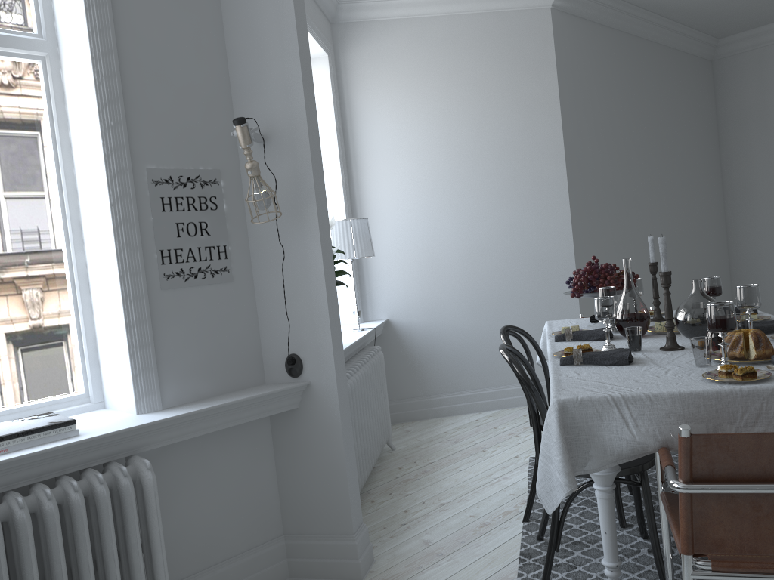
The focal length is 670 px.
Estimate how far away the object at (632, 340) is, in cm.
259.7
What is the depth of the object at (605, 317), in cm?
270.2
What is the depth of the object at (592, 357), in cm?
241.4
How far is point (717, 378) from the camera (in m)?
1.97
